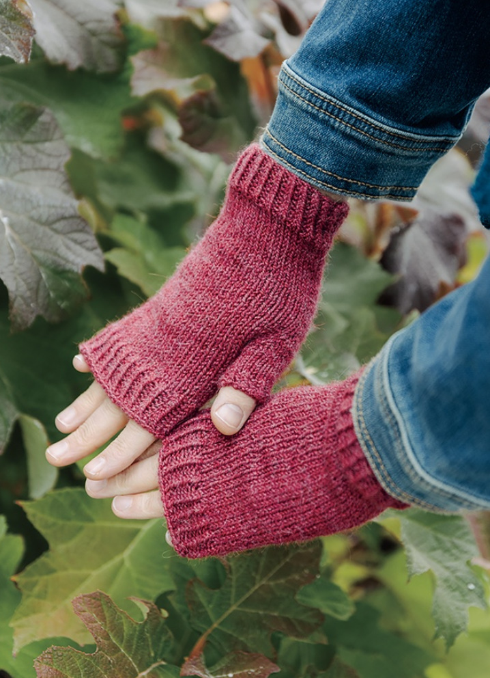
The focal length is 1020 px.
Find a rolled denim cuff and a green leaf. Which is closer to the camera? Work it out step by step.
Rolled denim cuff: pixel (346, 144), depth ≈ 58.0 cm
Green leaf: pixel (84, 563), depth ≈ 65.2 cm
Compare the depths: 58.0 < 65.2
Answer: rolled denim cuff
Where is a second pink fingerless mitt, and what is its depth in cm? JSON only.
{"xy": [269, 475], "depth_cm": 56.0}
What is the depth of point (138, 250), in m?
0.74
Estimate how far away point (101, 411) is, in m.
0.59
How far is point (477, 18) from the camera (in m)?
0.56
